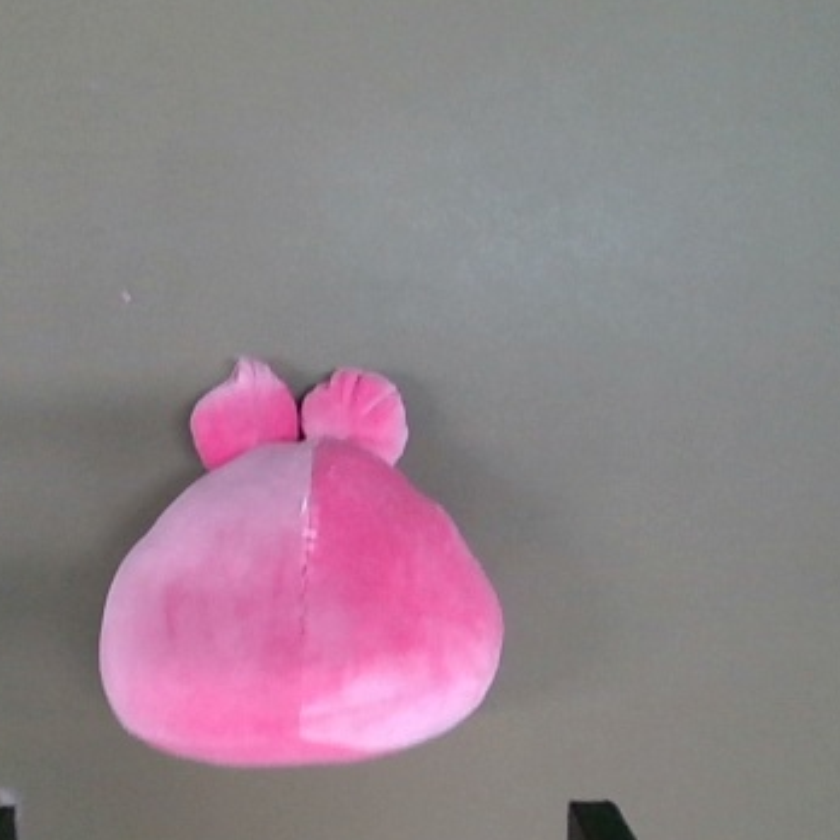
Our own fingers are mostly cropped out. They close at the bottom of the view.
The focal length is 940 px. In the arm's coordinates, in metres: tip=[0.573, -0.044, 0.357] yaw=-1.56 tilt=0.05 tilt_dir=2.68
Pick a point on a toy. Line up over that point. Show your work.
Toy: pixel (302, 611)
Going straight down, the gripper lands at: (338, 528)
Gap right in the picture ~ -0.015 m
Gap up in the picture ~ -0.033 m
Picture right, in the arm's axes = (cos(yaw), sin(yaw)) = (cos(-1.56), sin(-1.56)) = (0.011, -1.000)
Picture up, in the arm's axes = (-sin(yaw), cos(yaw)) = (1.000, 0.011)
Move = gap right * picture right + gap up * picture up = -0.015 * (0.011, -1.000) + (-0.033) * (1.000, 0.011) = (-0.033, 0.015) m
Target = tip + move = (0.573, -0.044) + (-0.033, 0.015) = (0.540, -0.029) m
Distance to move = sqrt((-0.033)**2 + 0.015**2) = 0.036 m
Already lined up (within 0.02 m)? 0.036 >= 0.02, so no
